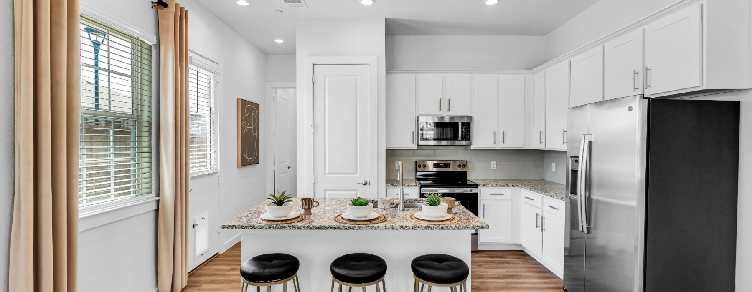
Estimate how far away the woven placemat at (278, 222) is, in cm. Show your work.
Endpoints: (256, 222), (305, 217)
Actual size ≈ 28.2 cm
Size in the image = √((305 − 256)² + (222 − 217)²) = 49 px
Focal length ≈ 340 px
Distance from the camera = focal length × actual size ÷ size in the image = 340 × 28.2 ÷ 49 = 195.7 cm
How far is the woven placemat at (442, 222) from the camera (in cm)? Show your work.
Endpoints: (406, 218), (459, 220)
Actual size ≈ 30.5 cm
Size in the image = √((459 − 406)² + (220 − 218)²) = 53 px
Distance from the camera = focal length × actual size ÷ size in the image = 340 × 30.5 ÷ 53 = 195.7 cm
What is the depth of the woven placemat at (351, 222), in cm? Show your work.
Endpoints: (334, 219), (386, 220)
Actual size ≈ 30.4 cm
Size in the image = √((386 − 334)² + (220 − 219)²) = 52 px
Distance from the camera = focal length × actual size ÷ size in the image = 340 × 30.4 ÷ 52 = 198.8 cm
